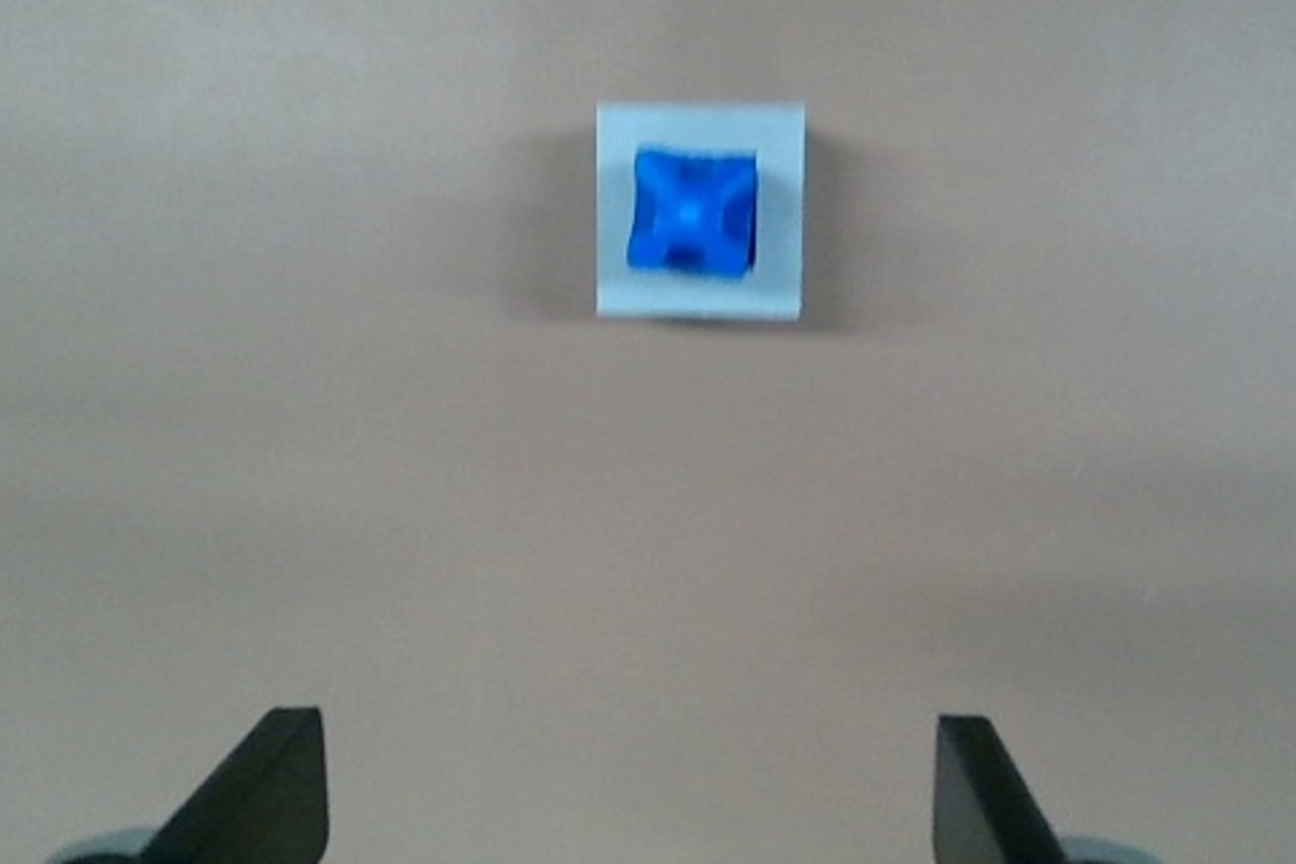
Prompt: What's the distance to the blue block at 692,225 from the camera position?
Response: about 0.447 m

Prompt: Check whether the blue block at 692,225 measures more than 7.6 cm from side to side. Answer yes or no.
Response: no

